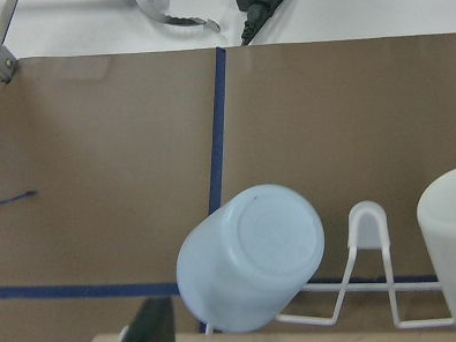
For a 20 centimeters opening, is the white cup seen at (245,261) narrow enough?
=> yes
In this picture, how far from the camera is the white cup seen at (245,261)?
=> 29.7 centimeters
